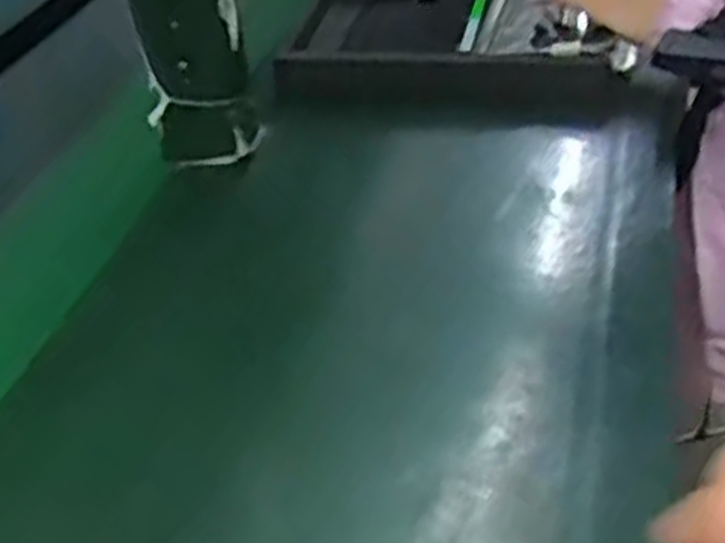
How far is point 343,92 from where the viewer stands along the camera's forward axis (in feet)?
2.904

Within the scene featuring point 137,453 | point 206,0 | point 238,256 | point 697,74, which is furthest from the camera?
point 137,453

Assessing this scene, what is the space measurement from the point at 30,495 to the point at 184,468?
0.525ft

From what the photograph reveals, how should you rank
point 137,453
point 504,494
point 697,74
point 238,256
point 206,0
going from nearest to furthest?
1. point 504,494
2. point 206,0
3. point 697,74
4. point 238,256
5. point 137,453

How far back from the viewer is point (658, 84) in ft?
2.762

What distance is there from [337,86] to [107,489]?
48.2 cm

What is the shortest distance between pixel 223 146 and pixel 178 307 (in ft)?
0.752

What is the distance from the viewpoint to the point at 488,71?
2.906 feet

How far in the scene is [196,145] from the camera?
0.790 metres

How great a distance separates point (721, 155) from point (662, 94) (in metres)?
0.171

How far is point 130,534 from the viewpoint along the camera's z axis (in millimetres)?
1048

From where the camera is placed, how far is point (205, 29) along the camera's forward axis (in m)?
0.739

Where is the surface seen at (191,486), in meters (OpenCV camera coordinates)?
(-0.179, 0.225, 1.041)

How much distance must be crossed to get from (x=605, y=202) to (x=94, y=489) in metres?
0.607

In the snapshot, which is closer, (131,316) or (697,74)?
(697,74)

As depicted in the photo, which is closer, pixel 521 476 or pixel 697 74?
pixel 521 476

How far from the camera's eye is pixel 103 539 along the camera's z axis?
1045mm

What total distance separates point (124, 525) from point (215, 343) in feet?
0.768

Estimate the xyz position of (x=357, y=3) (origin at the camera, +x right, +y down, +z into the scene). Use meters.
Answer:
(-0.006, -0.283, 1.077)

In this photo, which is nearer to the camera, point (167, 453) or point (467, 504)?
point (467, 504)

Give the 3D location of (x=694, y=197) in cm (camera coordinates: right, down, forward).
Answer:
(33.1, -7.3, 100.6)

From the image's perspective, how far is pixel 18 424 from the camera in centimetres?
100.6

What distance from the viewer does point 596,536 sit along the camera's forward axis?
513 mm
